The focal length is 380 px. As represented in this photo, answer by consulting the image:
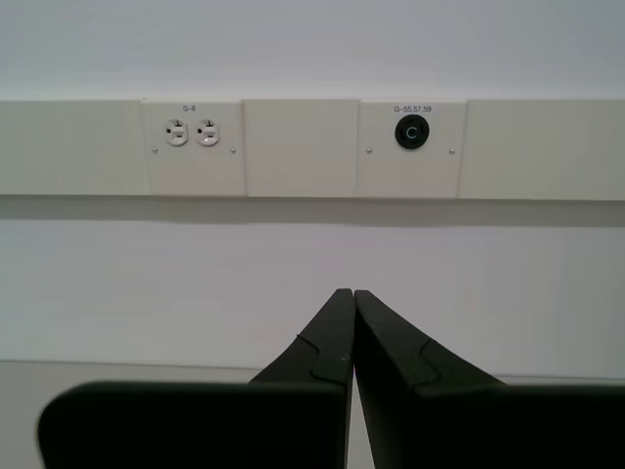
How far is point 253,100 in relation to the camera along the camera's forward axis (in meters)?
0.439

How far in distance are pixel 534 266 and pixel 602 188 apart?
0.128 meters

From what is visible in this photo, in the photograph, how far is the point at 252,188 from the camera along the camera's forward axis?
474 mm

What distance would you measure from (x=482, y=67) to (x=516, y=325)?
0.358 meters

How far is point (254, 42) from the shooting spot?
0.448 m

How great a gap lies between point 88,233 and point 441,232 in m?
0.498

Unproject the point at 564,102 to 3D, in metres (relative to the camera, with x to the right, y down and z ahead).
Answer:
(0.273, -0.154, 0.425)

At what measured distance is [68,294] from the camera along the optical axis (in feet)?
1.875

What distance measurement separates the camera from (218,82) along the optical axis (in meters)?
0.462

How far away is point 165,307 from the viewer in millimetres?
570

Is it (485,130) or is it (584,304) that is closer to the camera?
(485,130)

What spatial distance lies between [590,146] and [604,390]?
50.8 cm

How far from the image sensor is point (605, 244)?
1.670 ft

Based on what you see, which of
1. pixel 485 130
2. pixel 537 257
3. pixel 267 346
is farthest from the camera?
pixel 267 346

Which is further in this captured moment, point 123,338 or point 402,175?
point 123,338

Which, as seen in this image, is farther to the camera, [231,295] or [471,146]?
[231,295]

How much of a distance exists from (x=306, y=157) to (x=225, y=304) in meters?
0.254

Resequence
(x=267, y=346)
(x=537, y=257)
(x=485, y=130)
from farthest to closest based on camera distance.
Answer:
(x=267, y=346)
(x=537, y=257)
(x=485, y=130)

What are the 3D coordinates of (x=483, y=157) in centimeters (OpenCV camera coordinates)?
(19.1, -9.6, 44.8)

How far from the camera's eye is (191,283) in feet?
1.826

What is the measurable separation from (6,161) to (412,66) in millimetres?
523

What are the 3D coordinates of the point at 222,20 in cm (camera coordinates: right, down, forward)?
(-11.8, -25.8, 44.2)

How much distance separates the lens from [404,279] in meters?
0.539
